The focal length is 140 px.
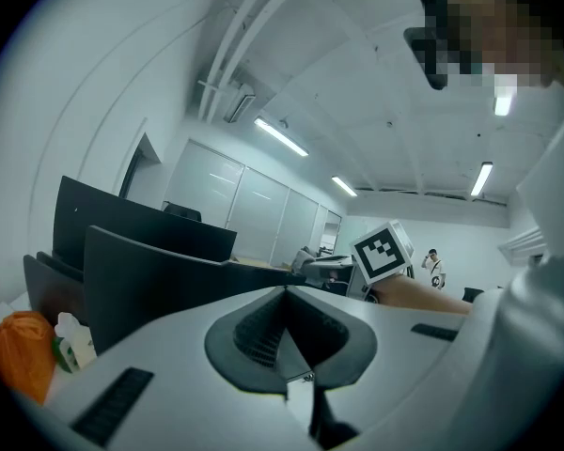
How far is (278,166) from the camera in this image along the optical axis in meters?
3.140

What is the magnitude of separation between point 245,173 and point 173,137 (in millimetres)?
1488

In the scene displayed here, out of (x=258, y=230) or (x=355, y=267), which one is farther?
(x=258, y=230)

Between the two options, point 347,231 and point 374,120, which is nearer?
point 374,120

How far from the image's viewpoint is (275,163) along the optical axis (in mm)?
3085

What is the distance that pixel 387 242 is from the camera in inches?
6.43

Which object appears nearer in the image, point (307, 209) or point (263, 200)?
point (263, 200)

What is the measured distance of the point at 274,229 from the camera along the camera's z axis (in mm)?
3256

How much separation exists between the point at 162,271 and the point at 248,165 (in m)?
2.912

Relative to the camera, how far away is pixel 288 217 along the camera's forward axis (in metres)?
3.445

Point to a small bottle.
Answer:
[70, 342]

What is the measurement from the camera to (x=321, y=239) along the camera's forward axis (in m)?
4.329

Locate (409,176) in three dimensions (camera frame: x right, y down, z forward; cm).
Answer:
(355.9, -134.3, 305.6)

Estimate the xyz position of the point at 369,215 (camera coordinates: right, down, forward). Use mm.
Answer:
(2957, -313, 4348)

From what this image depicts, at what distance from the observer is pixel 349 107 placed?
1.904 m

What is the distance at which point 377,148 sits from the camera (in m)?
2.652

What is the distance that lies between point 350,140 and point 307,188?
1601 millimetres

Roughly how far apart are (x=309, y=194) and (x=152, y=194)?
3.497 m
